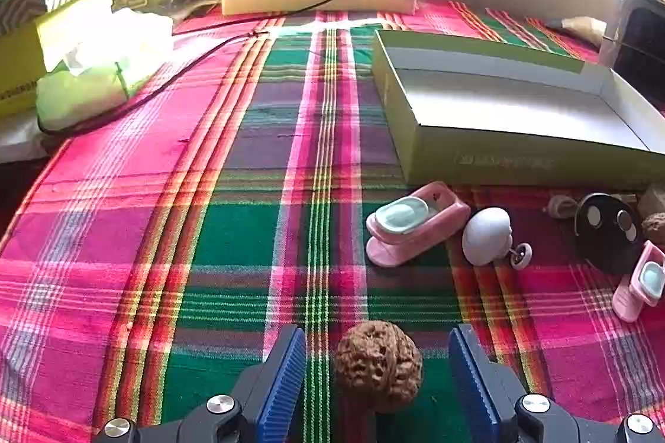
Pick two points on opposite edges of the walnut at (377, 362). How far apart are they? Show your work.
Actual size ≈ 2.8 cm
Edges: (341, 338), (418, 390)
Size in the image = √((418 - 341)² + (390 - 338)²) = 93 px
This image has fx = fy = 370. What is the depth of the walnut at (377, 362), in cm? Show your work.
Distance = focal length · actual size / size in the image = 370 · 2.8 / 93 = 11.1 cm
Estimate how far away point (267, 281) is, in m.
0.14
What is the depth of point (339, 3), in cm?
38.9
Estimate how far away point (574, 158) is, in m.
0.18
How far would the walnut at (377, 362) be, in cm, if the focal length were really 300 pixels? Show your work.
Distance = focal length · actual size / size in the image = 300 · 2.8 / 93 = 9.0 cm
